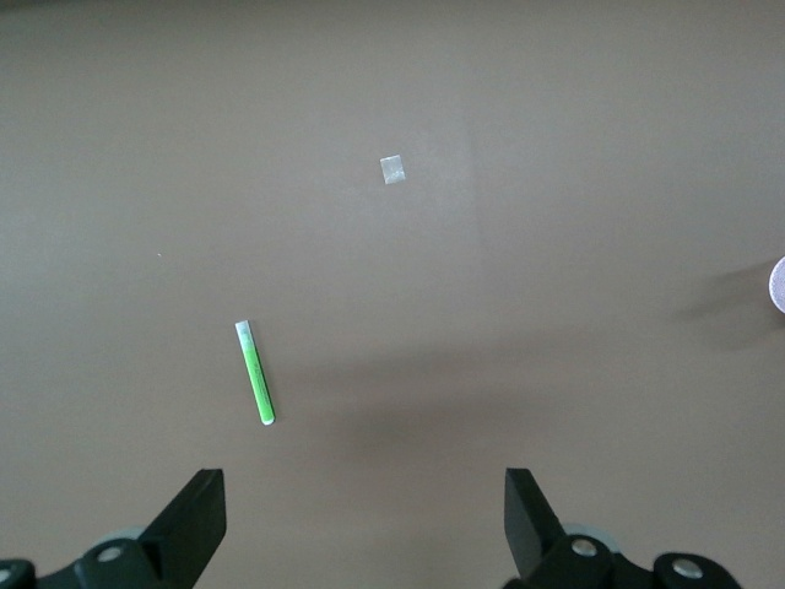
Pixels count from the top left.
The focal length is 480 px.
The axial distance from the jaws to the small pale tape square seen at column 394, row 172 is 16 in.
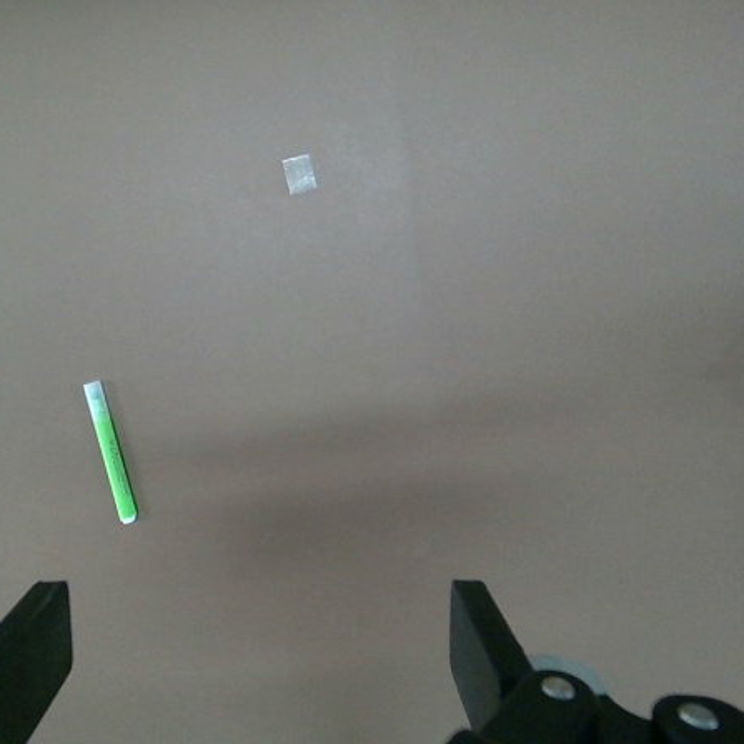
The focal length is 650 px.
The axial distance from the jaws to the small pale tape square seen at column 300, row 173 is 16 in.
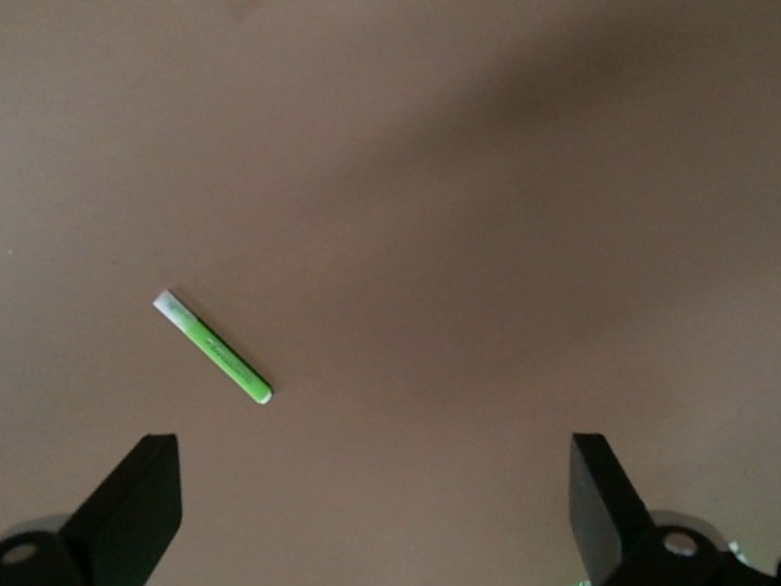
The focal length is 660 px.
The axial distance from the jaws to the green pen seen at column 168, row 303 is 15 in.
